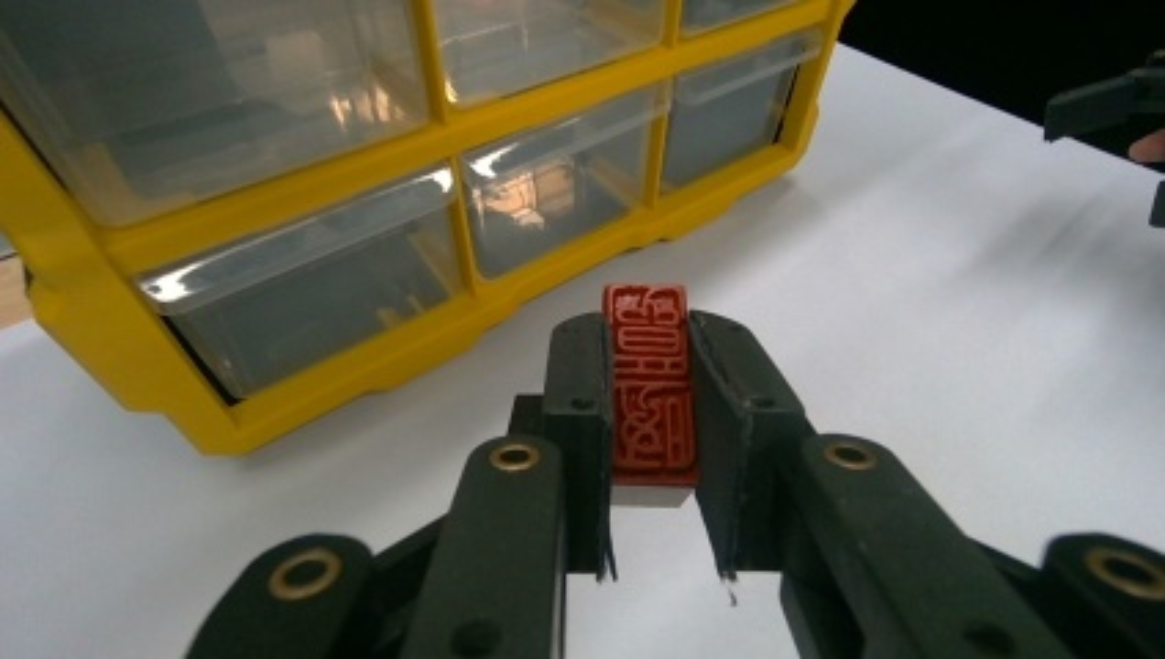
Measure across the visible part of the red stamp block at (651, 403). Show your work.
Real size ≈ 3.1 cm
Opposite edges: (646, 287), (656, 485)
Size in the image = √((656 − 646)² + (485 − 287)²) = 198 px
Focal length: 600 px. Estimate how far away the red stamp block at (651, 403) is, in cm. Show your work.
Distance = focal length × real size ÷ size in the image = 600 × 3.1 ÷ 198 = 9.4 cm
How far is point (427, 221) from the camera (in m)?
0.259
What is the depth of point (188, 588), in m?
0.229
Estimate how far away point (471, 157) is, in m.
0.243
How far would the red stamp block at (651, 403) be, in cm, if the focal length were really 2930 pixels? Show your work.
Distance = focal length × real size ÷ size in the image = 2930 × 3.1 ÷ 198 = 45.9 cm
